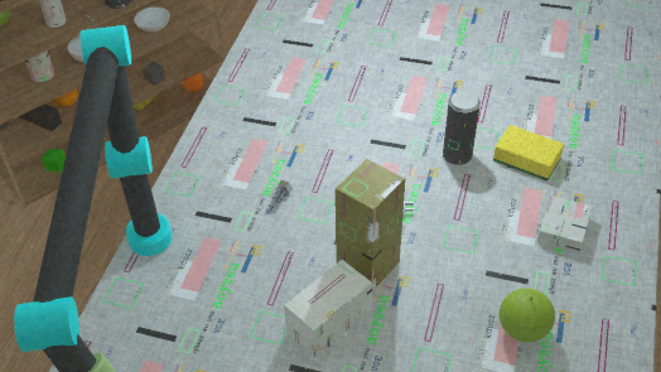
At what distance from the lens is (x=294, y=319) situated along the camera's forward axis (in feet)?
4.129

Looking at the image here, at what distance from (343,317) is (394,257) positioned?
15.1 centimetres

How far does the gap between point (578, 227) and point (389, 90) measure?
0.479 m

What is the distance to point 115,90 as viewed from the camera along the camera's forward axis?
1.223 meters

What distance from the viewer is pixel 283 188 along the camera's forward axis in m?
1.494

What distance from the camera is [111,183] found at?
2497mm

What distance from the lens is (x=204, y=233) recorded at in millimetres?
1451

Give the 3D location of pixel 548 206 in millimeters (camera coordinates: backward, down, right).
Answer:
(-1443, 34, 359)

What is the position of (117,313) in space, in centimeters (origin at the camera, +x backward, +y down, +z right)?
(-134.0, 20.2, -33.7)

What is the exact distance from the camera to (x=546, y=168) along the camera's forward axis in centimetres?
150.2

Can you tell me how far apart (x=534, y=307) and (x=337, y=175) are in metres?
0.446

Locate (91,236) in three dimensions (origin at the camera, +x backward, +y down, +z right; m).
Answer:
(-2.358, 0.141, -0.667)

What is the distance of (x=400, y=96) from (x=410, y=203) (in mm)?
292

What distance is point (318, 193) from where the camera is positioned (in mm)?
1511

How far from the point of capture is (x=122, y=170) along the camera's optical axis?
50.29 inches

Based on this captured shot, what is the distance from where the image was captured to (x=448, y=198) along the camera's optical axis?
4.915ft

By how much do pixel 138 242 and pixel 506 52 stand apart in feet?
2.796
